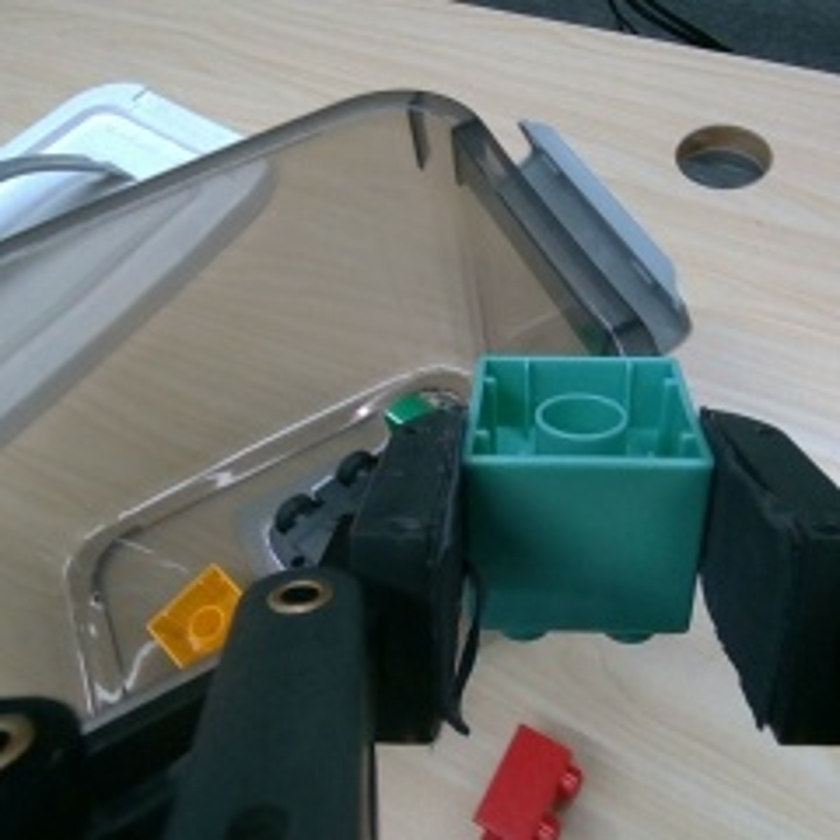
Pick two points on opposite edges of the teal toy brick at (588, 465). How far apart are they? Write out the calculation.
True size ≈ 4.0 cm
Edge pixels: (585, 630), (591, 357)
Apparent size = √((591 − 585)² + (630 − 357)²) = 273 px
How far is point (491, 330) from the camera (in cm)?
30.1
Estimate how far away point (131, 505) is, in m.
0.330
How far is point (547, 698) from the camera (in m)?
0.273
